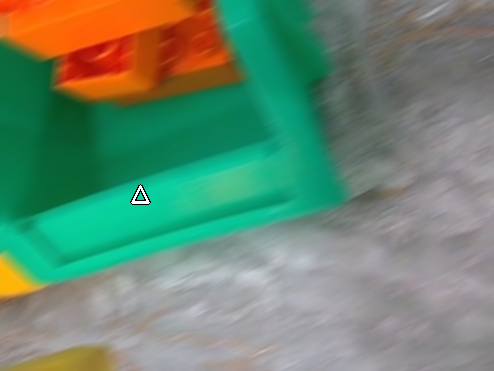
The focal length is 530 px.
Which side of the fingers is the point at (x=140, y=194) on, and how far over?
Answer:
left: 5.2 cm
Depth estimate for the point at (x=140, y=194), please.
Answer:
16.8 cm
